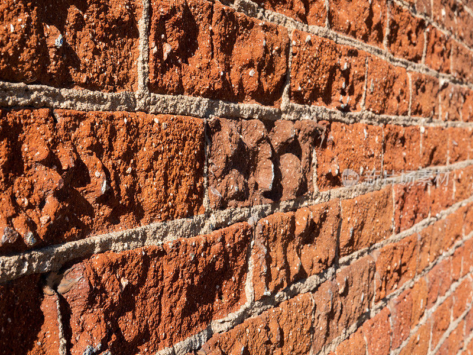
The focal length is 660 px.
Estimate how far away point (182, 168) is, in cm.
47.5
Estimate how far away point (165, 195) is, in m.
0.465
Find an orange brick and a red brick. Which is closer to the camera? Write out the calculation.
Orange brick: pixel (326, 73), depth ~ 61.6 cm
Red brick: pixel (259, 161), depth ~ 54.2 cm
Compare the depths: 54.2 < 61.6
Closer: red brick
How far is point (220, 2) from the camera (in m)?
0.497
